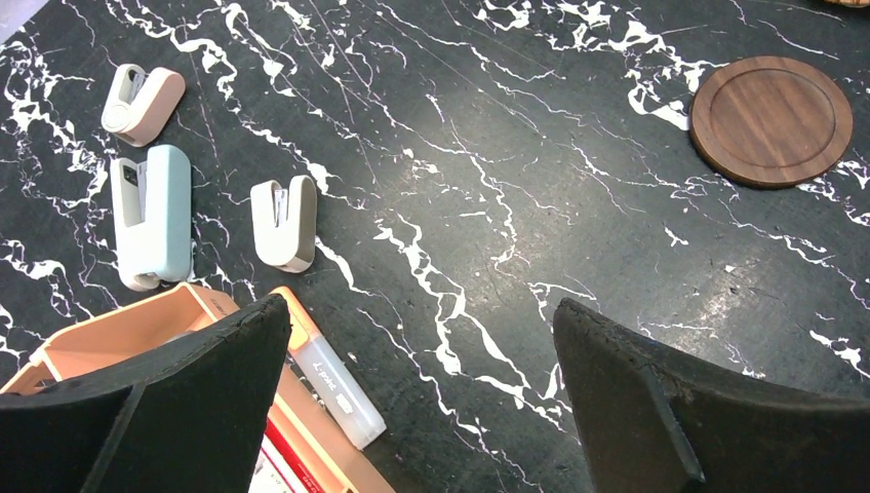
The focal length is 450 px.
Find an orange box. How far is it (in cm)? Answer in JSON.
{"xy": [113, 344], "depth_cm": 26.2}
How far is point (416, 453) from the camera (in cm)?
27.0
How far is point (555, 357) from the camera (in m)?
0.27
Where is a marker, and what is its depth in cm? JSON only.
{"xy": [329, 381], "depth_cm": 27.6}
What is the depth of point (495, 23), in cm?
33.4
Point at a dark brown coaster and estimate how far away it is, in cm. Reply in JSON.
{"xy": [769, 120], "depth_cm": 27.5}
